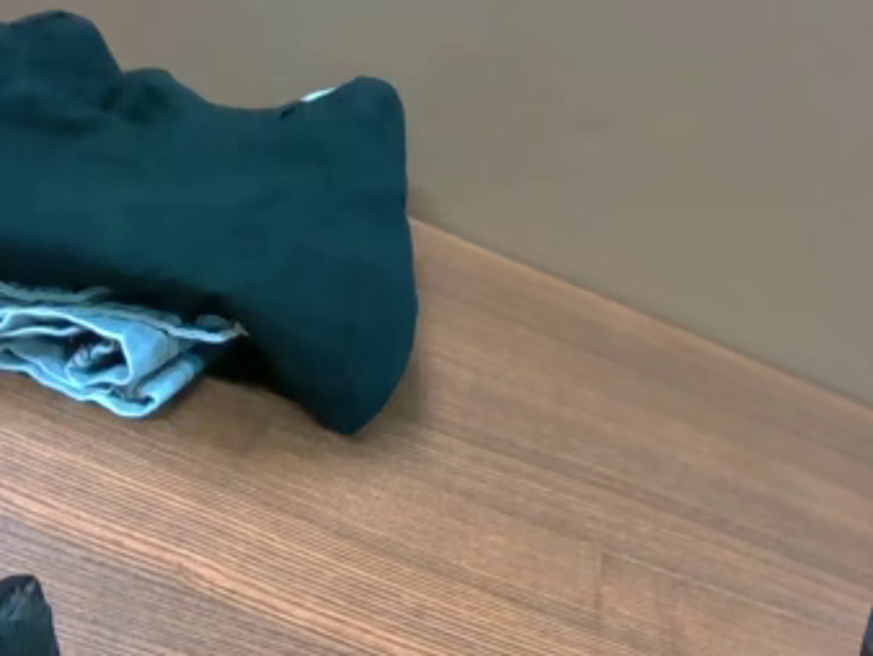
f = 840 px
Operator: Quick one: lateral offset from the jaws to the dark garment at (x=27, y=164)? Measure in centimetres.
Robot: Left 18.6 centimetres
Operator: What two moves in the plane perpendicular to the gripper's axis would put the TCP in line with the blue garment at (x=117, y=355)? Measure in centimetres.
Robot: Left 14.5 centimetres, down 9.3 centimetres
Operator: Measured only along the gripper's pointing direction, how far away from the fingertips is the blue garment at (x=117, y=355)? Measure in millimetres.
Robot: 235 millimetres
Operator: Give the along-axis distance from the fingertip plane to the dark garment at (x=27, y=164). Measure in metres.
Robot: 0.276 metres
